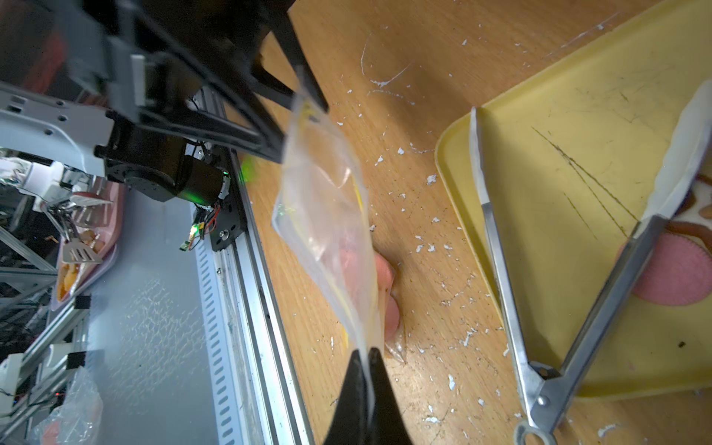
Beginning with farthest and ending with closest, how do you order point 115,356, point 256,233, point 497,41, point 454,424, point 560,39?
point 115,356, point 256,233, point 497,41, point 560,39, point 454,424

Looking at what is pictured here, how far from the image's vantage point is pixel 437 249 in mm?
230

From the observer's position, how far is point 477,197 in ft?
0.731

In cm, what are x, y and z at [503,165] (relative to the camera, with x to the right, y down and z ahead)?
(12.5, -4.5, 21.9)

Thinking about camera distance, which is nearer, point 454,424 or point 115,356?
point 454,424

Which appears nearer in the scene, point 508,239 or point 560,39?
point 508,239

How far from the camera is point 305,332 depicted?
0.908ft

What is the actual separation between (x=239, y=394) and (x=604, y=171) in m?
0.410

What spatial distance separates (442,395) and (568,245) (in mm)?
143

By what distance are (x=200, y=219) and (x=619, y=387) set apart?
1.668ft

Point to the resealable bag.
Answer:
(324, 200)

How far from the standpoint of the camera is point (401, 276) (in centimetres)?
24.0

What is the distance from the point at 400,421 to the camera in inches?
2.50

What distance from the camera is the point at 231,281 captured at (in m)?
0.358

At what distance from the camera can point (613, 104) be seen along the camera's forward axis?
190 millimetres

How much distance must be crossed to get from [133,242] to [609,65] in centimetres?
79.5

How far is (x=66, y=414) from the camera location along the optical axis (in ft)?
1.479

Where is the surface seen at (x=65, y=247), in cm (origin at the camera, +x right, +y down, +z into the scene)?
(-66.1, 5.7, 55.6)
